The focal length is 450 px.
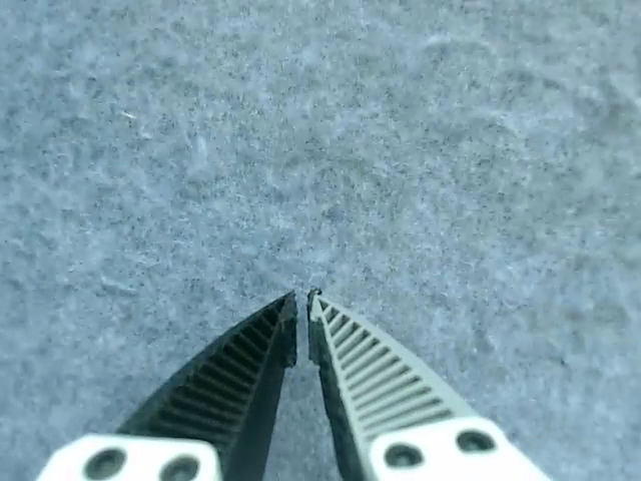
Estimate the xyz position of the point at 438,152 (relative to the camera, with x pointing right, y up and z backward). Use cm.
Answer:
(3.6, 2.6, -13.6)

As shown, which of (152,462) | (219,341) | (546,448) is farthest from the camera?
(546,448)

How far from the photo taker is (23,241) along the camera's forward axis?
0.457 ft

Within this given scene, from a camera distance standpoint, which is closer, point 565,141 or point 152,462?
point 152,462

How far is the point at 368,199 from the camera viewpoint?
5.34 inches

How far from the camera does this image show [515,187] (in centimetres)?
13.4

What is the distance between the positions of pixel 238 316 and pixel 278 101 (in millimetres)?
66

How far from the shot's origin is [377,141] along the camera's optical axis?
137mm

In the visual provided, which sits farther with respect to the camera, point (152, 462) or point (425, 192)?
point (425, 192)

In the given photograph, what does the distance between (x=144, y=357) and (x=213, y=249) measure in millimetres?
38

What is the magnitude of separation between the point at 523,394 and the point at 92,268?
132 mm

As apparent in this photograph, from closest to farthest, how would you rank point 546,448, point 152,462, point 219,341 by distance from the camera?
1. point 152,462
2. point 219,341
3. point 546,448

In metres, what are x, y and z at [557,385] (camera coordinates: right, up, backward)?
(0.068, -0.041, -0.130)

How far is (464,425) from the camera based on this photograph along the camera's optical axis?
3.03 inches

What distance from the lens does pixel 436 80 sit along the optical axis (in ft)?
0.45

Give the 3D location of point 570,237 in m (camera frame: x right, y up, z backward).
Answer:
(0.073, 0.001, -0.133)

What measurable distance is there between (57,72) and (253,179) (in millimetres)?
72

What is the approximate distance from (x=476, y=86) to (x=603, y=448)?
11.1 cm

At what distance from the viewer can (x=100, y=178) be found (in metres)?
0.14

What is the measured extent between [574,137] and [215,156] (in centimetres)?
10.7

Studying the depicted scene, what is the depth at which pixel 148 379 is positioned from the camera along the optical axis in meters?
0.14

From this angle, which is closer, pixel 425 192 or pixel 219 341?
pixel 219 341

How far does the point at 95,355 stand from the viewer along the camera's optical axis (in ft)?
0.45
